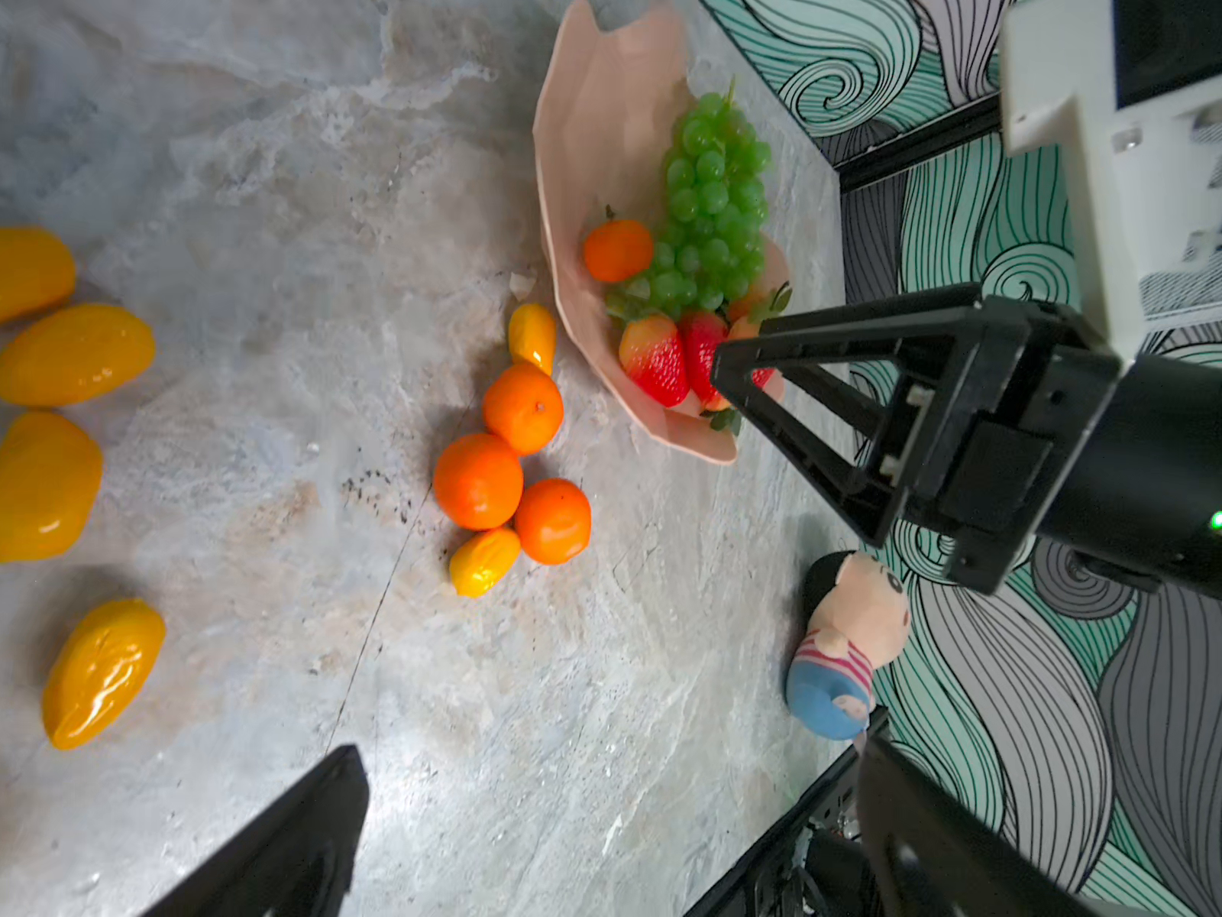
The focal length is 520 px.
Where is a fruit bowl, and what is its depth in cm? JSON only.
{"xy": [612, 100], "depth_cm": 31.3}
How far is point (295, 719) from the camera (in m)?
0.200
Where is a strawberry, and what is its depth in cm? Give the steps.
Pixel: (652, 358)
Endpoints: (640, 318), (669, 407)
Apparent size = sqrt((669 - 640)^2 + (407 - 318)^2) = 94 px
Physical size: about 5.7 cm
Distance = focal length * physical size / apparent size = 520 * 5.7 / 94 = 31.5 cm
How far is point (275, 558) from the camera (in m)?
0.199
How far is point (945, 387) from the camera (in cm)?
13.4
